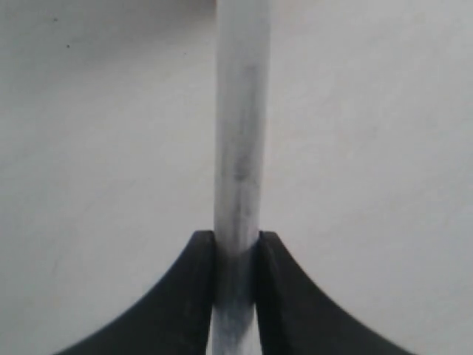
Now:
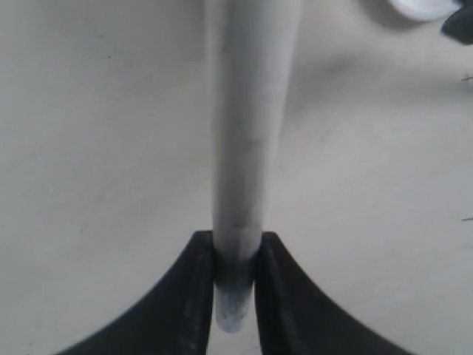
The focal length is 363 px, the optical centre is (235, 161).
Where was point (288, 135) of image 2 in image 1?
[318, 136]
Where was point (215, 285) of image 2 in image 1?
on the gripper
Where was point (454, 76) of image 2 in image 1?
out of view
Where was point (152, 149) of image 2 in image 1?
[136, 163]
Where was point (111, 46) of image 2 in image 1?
[71, 28]
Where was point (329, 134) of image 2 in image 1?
[377, 133]
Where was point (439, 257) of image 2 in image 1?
out of view
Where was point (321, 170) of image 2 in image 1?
[365, 182]
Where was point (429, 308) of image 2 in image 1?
out of view
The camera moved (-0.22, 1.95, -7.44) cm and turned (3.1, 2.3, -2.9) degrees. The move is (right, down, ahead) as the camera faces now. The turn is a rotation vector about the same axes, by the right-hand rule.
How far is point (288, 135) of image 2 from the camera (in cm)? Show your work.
Same point in image 1: (318, 136)
Lens distortion: small
With the camera's turn undone = (318, 136) rotated by (-3.1, -2.3, 2.9) degrees = (303, 160)
Parallax in y = 160 − 135 = 25 px
Pixels from centre = 160 − 161 = -1 px
Depth = (focal length × move down − pixels from centre × move ahead) / parallax = (363 × 1.95 − (-1) × (-7.44)) / 25 = (707.85 − 7.44) / 25 = 700.41 / 25 = 28.0 cm
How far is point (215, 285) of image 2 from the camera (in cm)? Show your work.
Same point in image 1: it moves with the camera, so can't triangulate
Depth by eye ≈ 11.2 cm
